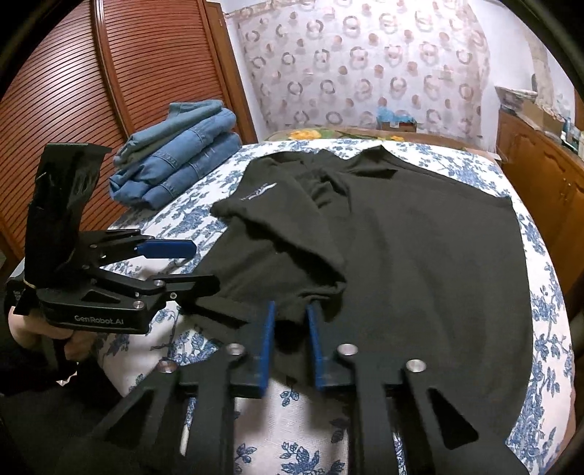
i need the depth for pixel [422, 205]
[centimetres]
18.2 centimetres

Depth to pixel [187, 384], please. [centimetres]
6.1 centimetres

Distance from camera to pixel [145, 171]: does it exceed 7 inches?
yes

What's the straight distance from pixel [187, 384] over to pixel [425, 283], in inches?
5.4 inches

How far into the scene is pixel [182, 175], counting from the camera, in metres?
0.295 metres

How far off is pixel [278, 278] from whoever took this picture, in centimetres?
13.6 centimetres

